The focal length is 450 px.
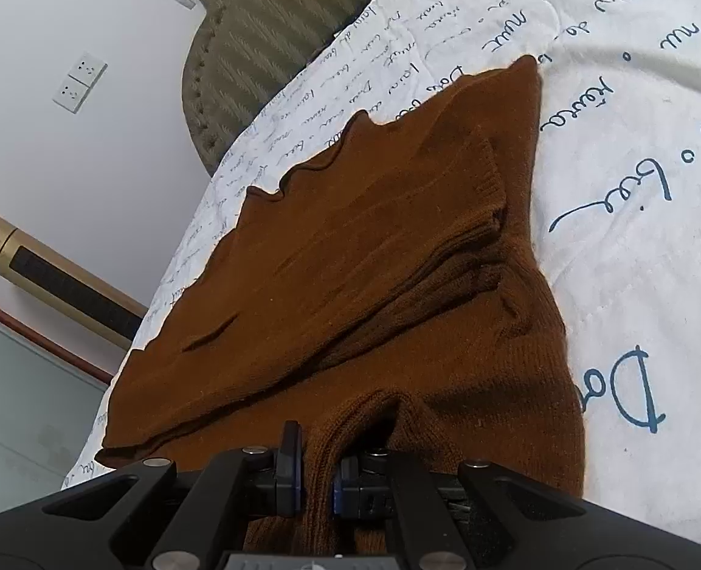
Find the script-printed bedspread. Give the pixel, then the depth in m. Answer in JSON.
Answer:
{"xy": [682, 174], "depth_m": 0.119}

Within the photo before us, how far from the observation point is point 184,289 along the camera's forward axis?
484 millimetres

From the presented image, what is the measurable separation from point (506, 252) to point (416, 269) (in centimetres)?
4.0

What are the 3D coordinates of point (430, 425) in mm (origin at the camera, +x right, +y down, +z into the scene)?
(22, 37, 116)

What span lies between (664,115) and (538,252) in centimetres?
7.7

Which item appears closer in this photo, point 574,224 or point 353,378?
point 574,224

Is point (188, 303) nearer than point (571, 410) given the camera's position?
No

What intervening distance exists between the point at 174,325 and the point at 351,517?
0.377 metres

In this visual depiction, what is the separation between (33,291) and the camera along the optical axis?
0.963 m

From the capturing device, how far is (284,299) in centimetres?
26.8

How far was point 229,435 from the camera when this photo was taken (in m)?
0.238

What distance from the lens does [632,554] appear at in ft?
0.165

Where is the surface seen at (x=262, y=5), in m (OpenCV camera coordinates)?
(-0.229, -0.802, 1.099)

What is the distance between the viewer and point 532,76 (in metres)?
0.207

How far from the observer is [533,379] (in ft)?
0.373

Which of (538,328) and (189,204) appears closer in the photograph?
(538,328)

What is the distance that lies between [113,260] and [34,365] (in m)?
0.410

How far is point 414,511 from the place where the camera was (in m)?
0.070
